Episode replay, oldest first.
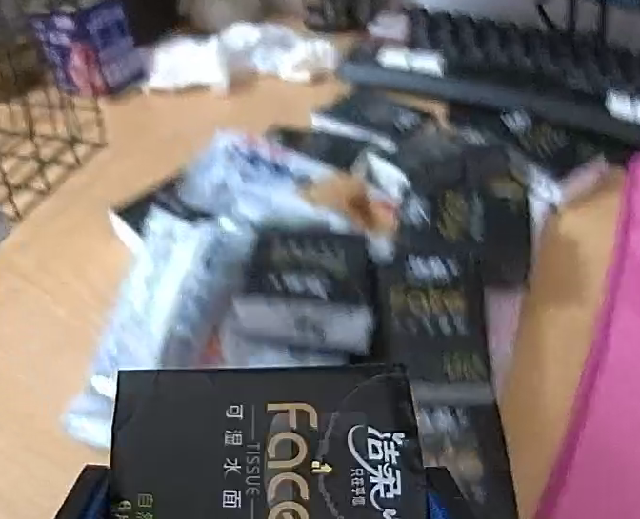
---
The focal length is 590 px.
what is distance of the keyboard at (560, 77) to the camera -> Somewhere near 370 mm.
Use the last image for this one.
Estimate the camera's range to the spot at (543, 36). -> About 409 mm from the camera.
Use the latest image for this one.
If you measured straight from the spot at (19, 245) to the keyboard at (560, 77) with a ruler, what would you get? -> Straight line: 367 mm.
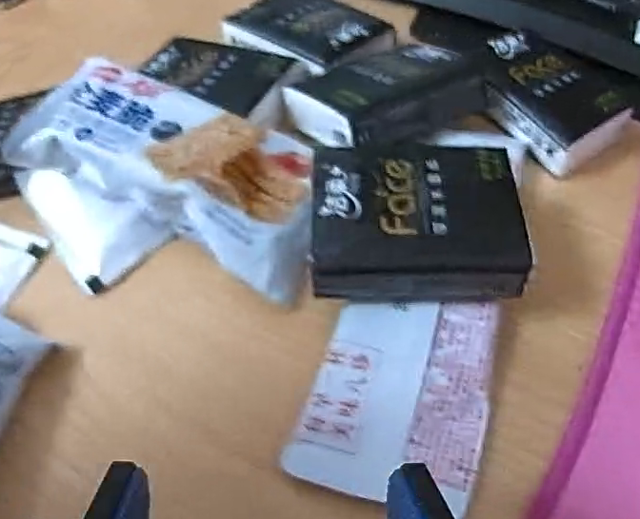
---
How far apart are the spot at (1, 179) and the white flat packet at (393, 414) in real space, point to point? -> I'd say 173 mm.
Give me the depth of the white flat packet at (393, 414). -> About 153 mm.
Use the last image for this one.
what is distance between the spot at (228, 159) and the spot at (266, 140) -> ~18 mm
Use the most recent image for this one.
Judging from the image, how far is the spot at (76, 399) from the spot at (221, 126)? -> Best guess: 100 mm.
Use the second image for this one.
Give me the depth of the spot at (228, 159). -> 183 mm or so.
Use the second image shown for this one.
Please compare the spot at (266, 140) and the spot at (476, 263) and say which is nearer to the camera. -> The spot at (476, 263) sits closer.
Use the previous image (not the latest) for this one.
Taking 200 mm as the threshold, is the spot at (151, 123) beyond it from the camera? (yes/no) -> Yes
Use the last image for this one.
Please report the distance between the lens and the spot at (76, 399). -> Somewhere near 166 mm.
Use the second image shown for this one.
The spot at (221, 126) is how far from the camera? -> 190 mm or so.
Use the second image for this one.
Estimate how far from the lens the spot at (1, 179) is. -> That's 208 mm.
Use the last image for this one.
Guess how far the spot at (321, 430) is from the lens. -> I'd estimate 153 mm.
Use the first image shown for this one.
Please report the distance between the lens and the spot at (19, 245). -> The camera is 318 mm from the spot at (19, 245).
